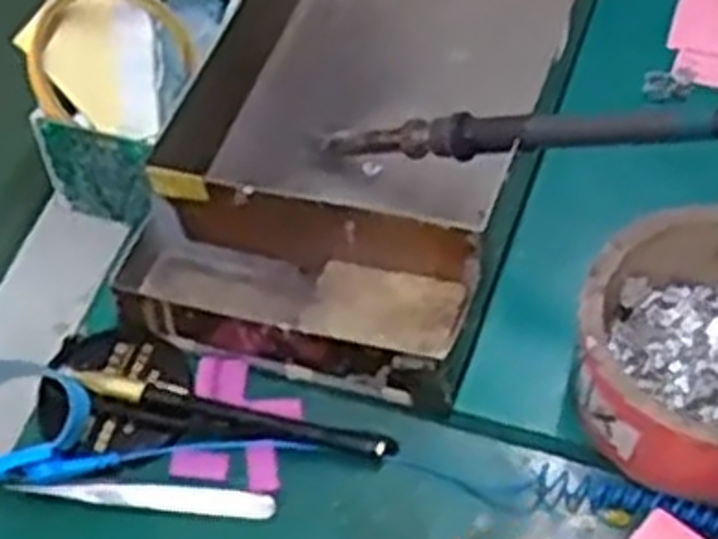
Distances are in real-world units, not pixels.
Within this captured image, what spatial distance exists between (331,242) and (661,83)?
218 mm

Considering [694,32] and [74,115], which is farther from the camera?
[694,32]

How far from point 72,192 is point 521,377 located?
0.787 feet

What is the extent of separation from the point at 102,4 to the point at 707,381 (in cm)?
34.5

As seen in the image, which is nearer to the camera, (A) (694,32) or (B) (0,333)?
(B) (0,333)

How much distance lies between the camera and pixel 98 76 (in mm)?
623

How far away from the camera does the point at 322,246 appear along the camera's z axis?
0.571m

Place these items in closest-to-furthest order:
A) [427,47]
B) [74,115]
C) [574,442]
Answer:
[574,442] → [74,115] → [427,47]

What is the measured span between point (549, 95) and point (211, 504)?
9.71 inches

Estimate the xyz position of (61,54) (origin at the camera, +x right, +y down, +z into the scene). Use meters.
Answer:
(-0.145, -0.105, 0.614)

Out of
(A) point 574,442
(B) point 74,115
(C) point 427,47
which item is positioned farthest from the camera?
(C) point 427,47

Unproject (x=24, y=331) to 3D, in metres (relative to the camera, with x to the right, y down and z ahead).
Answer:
(-0.160, 0.030, 0.602)

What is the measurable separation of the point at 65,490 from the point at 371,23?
1.025ft

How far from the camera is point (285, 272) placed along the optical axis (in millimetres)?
591

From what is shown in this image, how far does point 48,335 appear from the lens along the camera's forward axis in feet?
1.945

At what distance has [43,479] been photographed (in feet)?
1.753

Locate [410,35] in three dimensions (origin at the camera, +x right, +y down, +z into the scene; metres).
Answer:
(0.028, -0.128, 0.689)

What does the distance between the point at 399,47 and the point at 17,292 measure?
241 millimetres

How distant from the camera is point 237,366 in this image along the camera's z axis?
0.571 metres

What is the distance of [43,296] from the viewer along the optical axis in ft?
2.019

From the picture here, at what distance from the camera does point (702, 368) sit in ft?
1.815

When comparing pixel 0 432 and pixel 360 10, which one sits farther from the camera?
pixel 360 10

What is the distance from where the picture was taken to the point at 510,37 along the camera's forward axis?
26.23 inches
